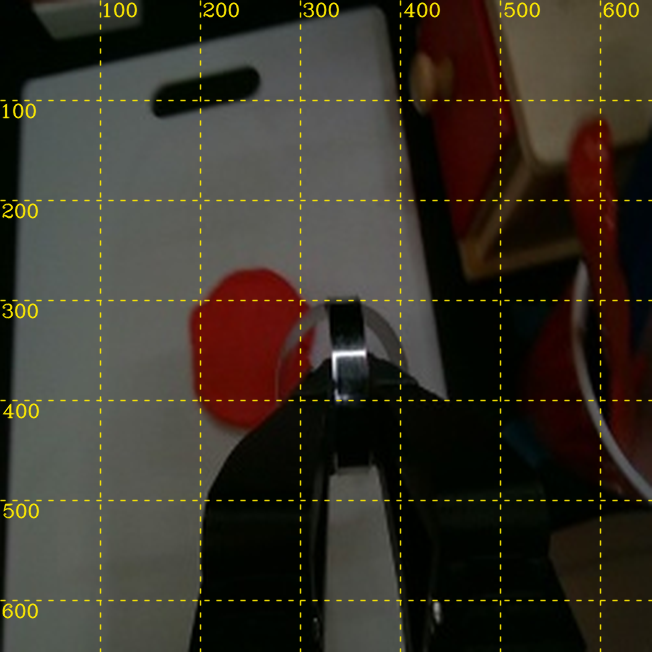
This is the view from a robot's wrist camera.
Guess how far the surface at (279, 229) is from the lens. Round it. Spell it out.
twenty-seven centimetres
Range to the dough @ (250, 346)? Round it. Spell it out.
twenty-four centimetres
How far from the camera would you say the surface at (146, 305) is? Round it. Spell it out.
twenty-six centimetres
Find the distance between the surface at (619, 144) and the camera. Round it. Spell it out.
sixteen centimetres
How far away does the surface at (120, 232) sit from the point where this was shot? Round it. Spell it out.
twenty-seven centimetres
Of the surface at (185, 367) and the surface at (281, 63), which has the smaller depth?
the surface at (185, 367)
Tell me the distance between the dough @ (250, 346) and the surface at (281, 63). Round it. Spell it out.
sixteen centimetres
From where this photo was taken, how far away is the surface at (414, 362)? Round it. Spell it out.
twenty-five centimetres
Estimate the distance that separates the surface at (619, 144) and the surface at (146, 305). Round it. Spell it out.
twenty-six centimetres
